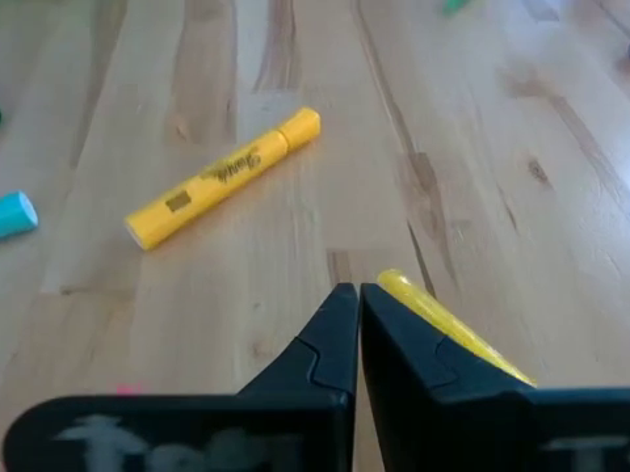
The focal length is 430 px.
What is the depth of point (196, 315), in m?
0.187
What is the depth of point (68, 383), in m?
0.168
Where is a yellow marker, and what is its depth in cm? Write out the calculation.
Pixel: (205, 189)
Edges: (132, 236), (320, 120)
Apparent span = √((320 - 132)² + (236 - 120)²) = 221 px
Actual span ≈ 11.9 cm
Depth = focal length × actual span / apparent span = 430 × 11.9 / 221 = 23.2 cm
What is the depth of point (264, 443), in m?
0.035
